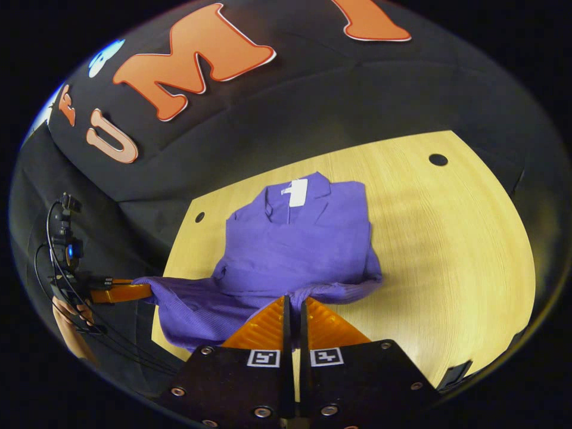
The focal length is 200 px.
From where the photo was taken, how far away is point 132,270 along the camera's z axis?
763 millimetres

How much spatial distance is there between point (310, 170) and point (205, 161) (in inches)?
13.33

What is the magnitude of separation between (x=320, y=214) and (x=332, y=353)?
37.8 cm

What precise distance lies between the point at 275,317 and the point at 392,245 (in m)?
0.288

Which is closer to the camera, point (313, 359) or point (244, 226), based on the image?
point (313, 359)

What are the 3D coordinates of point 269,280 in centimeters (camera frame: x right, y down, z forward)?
(-3.3, 14.9, 36.1)

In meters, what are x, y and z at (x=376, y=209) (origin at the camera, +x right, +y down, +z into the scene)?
(0.191, -0.013, 0.372)

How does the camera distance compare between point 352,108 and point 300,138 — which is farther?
point 300,138

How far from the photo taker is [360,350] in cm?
6.0

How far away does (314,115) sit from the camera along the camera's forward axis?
0.408 metres

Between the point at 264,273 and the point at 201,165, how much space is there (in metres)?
0.458

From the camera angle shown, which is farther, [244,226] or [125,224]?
[125,224]

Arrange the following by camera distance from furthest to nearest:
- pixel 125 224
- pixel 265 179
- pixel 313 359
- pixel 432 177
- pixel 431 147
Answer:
pixel 125 224, pixel 265 179, pixel 431 147, pixel 432 177, pixel 313 359

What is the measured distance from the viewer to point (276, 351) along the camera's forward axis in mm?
65

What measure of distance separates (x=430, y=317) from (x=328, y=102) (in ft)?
1.730

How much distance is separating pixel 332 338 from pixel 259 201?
485 mm

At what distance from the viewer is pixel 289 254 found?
381mm

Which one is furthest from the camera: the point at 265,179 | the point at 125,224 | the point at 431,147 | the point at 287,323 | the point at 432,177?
the point at 125,224

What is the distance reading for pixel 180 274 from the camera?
21.10 inches

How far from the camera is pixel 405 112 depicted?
1.170 feet

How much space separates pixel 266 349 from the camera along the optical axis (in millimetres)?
72

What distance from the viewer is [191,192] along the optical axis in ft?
2.420

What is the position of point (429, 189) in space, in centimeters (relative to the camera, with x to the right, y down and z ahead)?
(31.7, -6.7, 33.2)
